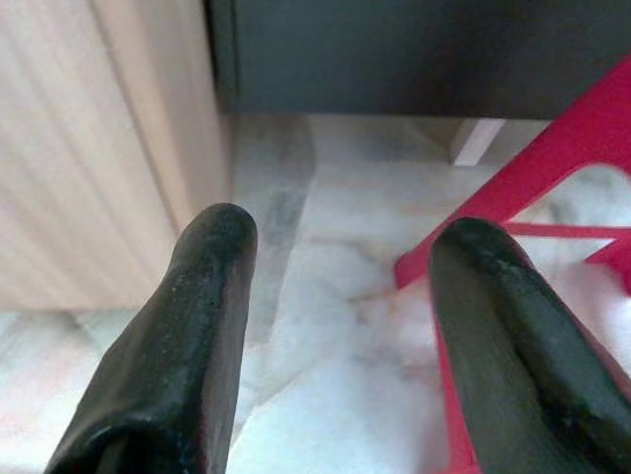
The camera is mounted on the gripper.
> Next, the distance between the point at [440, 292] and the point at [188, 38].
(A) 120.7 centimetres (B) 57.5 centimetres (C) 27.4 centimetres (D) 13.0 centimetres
C
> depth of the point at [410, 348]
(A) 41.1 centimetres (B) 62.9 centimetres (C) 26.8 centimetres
B
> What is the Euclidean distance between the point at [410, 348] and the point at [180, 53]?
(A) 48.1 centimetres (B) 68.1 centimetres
A
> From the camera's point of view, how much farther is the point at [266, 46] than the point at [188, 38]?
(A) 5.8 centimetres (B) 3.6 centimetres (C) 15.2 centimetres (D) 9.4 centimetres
D
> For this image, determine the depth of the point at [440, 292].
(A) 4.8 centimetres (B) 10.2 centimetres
B
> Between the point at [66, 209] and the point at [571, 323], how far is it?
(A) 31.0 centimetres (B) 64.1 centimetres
A
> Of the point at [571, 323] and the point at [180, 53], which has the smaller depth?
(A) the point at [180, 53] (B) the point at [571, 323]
B
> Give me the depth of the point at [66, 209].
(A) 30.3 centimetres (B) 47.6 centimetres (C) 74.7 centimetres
A
